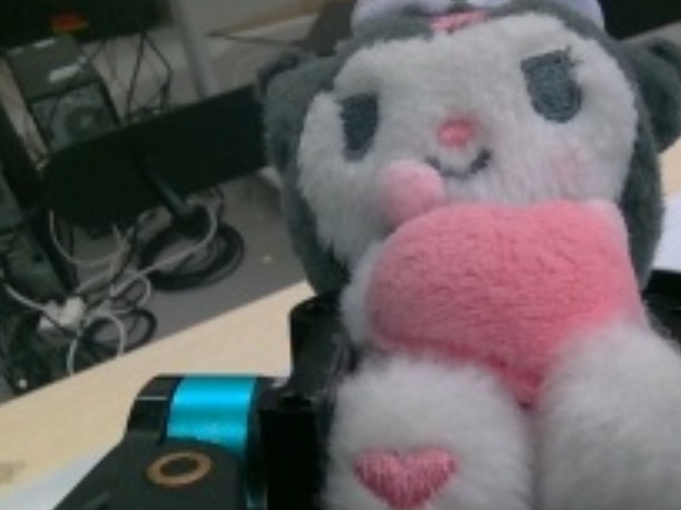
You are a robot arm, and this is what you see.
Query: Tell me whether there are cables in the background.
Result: Yes, there are tangled cables in the background.
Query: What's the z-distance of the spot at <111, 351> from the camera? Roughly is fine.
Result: 1.40 meters.
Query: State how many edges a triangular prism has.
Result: A triangular prism has nine edges.
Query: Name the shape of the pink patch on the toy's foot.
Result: A heart
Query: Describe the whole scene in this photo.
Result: A grey-and-white plush toy with a smiling face and a fuzzy pink piece in front of it fills much of the view, next to black parts and a shiny blue part. Behind it are a pale wooden surface and a messy area of tangled cables and dark equipment on the floor.
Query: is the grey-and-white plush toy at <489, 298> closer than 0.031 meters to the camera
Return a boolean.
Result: False
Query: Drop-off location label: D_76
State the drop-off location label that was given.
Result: The drop-off location label is D_76.
